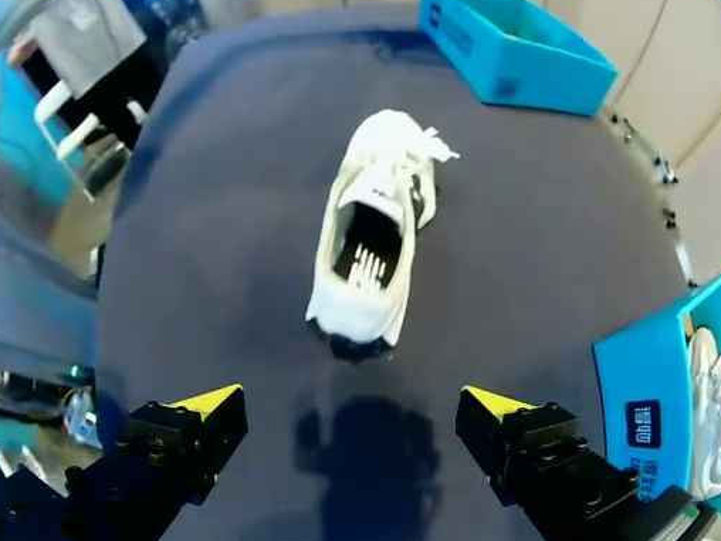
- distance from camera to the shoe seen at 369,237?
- 28.5cm
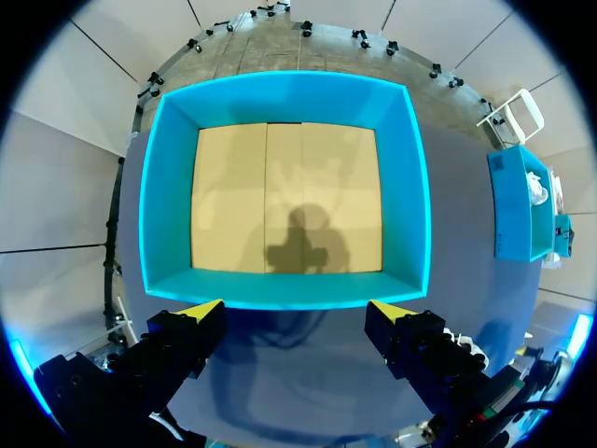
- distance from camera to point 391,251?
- 30.3cm
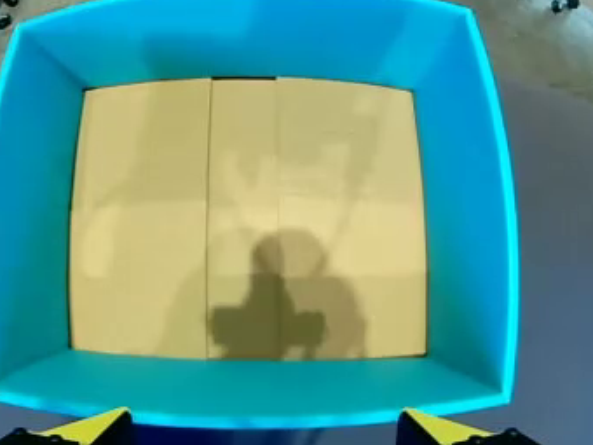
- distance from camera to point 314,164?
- 35.1cm
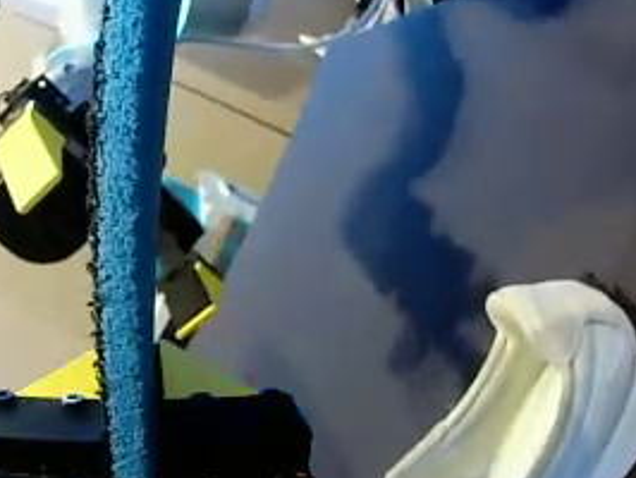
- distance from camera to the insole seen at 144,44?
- 5.1cm
